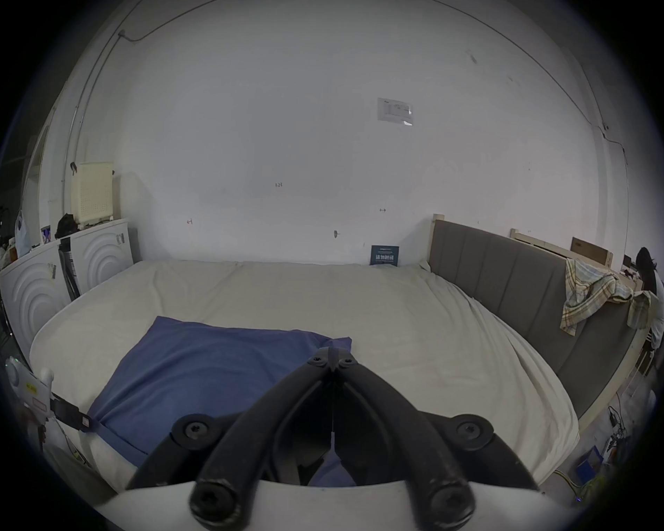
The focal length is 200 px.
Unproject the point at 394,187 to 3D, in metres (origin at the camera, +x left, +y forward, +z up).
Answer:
(-0.366, 1.076, 0.460)

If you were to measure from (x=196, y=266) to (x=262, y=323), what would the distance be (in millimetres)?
743

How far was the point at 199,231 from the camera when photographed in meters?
1.112

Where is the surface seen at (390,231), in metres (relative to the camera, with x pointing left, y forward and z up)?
(-0.351, 1.156, 0.209)

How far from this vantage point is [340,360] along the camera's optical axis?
94 millimetres

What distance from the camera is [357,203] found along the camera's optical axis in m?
1.102

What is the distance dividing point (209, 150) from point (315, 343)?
1.273 metres

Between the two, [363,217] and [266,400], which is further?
[363,217]

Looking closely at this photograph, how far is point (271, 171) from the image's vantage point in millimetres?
1028

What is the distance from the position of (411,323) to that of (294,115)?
3.947 feet

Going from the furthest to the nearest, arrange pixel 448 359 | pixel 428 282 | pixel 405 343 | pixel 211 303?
1. pixel 428 282
2. pixel 211 303
3. pixel 405 343
4. pixel 448 359

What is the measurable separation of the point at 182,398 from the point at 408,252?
1280mm

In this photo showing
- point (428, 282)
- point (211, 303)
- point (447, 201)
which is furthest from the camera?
point (447, 201)

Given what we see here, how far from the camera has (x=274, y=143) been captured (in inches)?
38.42

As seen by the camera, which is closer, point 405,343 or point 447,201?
point 405,343

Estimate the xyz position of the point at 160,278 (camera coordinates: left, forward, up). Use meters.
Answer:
(0.900, 0.781, -0.065)

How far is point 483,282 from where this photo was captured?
617 mm

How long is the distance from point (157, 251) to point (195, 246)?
420mm

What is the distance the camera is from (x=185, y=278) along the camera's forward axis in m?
0.821

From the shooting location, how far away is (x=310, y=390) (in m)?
0.072

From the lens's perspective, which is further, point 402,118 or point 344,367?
point 402,118

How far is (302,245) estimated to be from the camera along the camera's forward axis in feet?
3.833

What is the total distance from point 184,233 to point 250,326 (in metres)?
1.042
